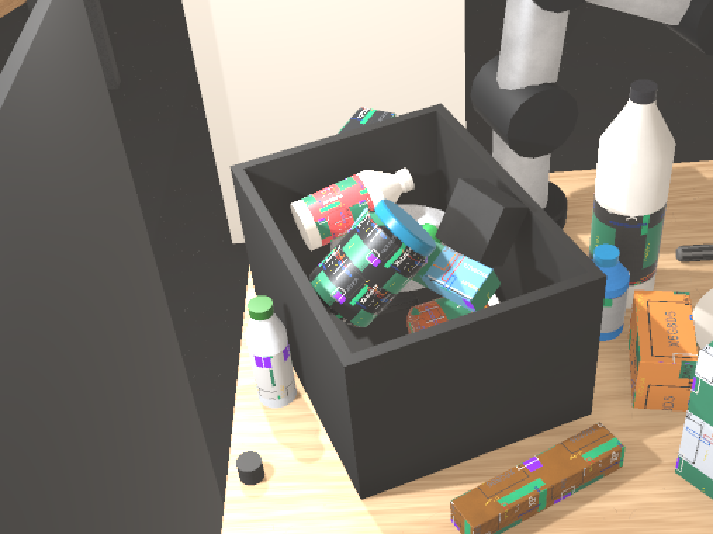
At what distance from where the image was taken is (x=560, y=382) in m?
1.160

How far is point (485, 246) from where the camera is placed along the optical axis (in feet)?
3.824

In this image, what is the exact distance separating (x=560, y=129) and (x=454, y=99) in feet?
4.629

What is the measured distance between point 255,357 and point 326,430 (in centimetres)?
12.5

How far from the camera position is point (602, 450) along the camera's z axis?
3.712 ft

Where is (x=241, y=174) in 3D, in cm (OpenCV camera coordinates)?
(-14.7, -11.7, 128.1)

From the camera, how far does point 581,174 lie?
1590 millimetres

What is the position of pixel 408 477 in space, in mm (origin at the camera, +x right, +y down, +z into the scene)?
(60, 242, 1157)

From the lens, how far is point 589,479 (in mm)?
1135

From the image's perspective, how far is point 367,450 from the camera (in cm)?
110.0

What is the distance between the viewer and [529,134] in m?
1.353

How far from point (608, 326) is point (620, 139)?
0.242m

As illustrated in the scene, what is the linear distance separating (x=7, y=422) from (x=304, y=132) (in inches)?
73.78

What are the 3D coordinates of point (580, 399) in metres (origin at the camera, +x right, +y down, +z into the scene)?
(0.263, 0.156, 1.195)

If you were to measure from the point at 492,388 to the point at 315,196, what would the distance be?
0.361 m

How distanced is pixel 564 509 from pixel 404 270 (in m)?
0.319

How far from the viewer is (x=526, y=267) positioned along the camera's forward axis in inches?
48.61

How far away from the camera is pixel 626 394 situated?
124.1cm
